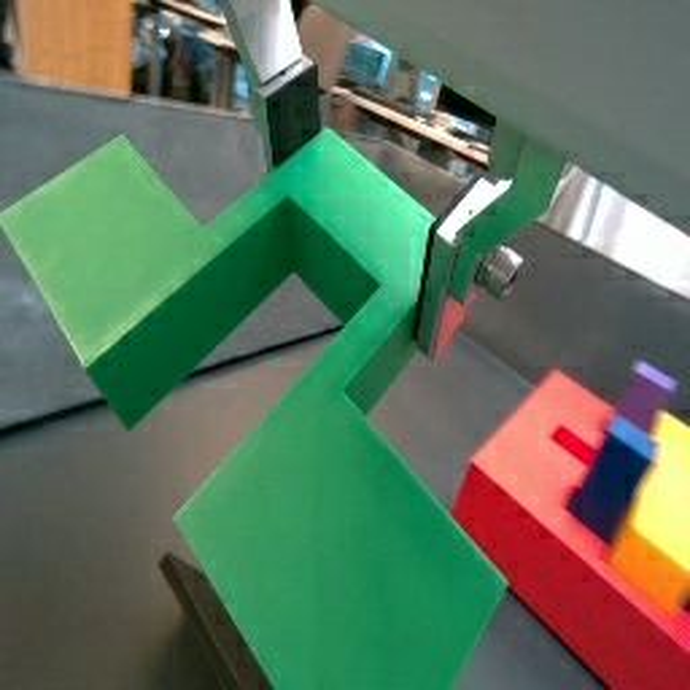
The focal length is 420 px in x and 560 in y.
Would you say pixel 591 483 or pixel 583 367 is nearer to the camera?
pixel 591 483

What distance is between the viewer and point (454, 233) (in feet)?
0.325

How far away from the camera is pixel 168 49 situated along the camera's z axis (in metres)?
3.575

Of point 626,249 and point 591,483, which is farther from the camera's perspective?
point 626,249

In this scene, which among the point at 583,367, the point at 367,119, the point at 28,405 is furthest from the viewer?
the point at 367,119

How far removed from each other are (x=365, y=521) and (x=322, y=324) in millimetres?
413

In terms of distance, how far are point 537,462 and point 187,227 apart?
31.0 centimetres

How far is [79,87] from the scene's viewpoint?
1.215ft

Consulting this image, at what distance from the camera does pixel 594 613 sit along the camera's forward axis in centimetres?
27.1

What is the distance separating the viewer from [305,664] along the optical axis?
8.0 cm

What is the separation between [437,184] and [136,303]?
600mm

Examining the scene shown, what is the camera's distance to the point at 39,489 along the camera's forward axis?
0.869ft

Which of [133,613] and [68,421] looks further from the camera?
[68,421]

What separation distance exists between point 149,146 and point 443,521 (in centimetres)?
40.3

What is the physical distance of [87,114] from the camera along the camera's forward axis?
363 millimetres

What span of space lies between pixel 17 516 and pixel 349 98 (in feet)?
7.595

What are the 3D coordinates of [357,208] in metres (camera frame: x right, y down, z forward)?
(0.006, -0.031, 0.130)

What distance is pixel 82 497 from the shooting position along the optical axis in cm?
26.9

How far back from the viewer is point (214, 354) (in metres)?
0.397

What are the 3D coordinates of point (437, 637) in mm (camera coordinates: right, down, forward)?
(20, 43, 82)

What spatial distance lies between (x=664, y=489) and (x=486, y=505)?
0.127 m

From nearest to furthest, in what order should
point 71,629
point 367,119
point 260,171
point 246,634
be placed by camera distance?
point 246,634 < point 71,629 < point 260,171 < point 367,119

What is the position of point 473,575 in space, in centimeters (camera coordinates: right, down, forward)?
(2.8, 3.6, 8.6)
